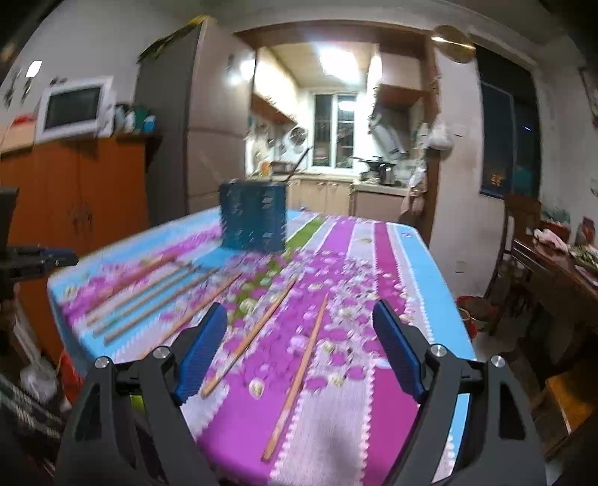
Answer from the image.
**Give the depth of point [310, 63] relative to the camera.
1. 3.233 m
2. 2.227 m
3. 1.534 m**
2

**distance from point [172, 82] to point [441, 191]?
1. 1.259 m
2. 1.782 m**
2

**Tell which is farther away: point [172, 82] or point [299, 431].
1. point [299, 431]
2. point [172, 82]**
2

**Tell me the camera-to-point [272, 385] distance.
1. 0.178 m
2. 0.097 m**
1

